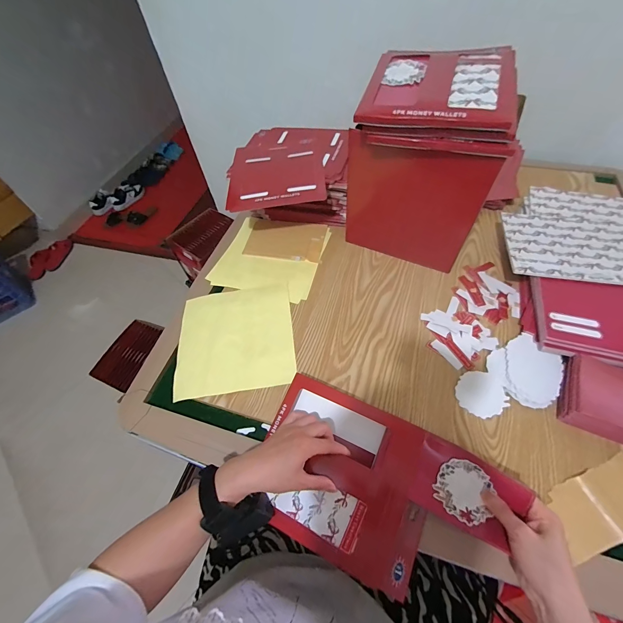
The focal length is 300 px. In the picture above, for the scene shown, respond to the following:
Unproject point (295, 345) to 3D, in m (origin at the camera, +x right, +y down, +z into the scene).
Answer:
(-0.027, 0.058, 0.511)

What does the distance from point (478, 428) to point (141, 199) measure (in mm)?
1761

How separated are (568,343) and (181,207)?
5.579 ft

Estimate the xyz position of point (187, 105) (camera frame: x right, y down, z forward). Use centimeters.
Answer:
(-35.9, -59.6, 85.6)

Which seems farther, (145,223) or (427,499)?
(145,223)

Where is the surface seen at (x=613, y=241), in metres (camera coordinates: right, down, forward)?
(0.524, -0.121, 0.514)

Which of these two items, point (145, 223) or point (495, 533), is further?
point (145, 223)

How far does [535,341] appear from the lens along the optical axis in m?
0.467

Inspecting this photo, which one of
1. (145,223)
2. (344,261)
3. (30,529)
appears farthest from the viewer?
(145,223)

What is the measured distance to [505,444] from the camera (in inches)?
16.03

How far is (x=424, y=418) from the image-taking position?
43.6 centimetres

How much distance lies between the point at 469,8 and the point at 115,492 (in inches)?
63.78

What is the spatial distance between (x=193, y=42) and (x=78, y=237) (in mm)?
1029

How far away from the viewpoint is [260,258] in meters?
0.629

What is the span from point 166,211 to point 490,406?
1.684 m

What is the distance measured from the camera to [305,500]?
0.378 m

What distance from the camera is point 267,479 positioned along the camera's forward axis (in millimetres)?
340

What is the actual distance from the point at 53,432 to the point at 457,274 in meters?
1.271

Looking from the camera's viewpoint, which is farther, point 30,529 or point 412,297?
point 30,529

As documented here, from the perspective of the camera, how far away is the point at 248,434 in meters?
0.448

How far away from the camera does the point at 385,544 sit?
350mm

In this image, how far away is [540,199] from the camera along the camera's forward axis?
59.8 centimetres

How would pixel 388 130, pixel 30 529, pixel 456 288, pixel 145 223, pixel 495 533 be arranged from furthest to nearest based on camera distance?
pixel 145 223 > pixel 30 529 > pixel 456 288 > pixel 388 130 > pixel 495 533
